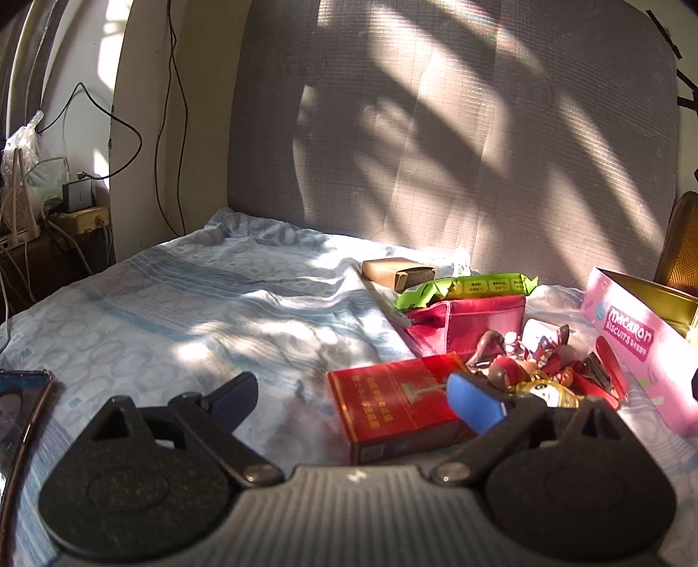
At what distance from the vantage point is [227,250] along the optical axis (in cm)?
43.6

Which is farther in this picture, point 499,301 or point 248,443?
point 499,301

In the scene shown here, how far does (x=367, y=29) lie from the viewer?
37.1cm

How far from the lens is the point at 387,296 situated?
14.04 inches

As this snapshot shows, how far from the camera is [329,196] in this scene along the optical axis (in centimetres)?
50.3

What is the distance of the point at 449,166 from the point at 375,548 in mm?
483

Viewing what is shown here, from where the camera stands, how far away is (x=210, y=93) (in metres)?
0.460

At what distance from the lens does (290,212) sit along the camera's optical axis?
0.531m

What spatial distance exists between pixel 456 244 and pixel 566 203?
7.59 inches

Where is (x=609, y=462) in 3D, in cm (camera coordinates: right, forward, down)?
(5.8, 5.0, 3.7)

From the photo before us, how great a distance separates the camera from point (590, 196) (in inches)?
15.38

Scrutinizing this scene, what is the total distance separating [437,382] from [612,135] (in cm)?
48.7

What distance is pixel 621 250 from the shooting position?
0.403m

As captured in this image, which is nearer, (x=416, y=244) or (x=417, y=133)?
(x=417, y=133)

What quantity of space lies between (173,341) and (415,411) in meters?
0.189

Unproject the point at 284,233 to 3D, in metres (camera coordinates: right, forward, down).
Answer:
(-0.120, 0.519, -0.110)

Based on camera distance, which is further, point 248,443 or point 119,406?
point 248,443

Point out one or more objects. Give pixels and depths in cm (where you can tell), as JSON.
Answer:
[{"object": "red stapler", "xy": [607, 375], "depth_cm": 20.6}, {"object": "open pink biscuit tin", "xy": [633, 349], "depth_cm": 26.5}, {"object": "magenta case", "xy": [475, 318], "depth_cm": 25.2}, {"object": "blue-patterned bedsheet", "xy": [217, 314], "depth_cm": 26.9}, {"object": "phone", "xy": [18, 405]}, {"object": "gold round toy", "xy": [545, 390]}]
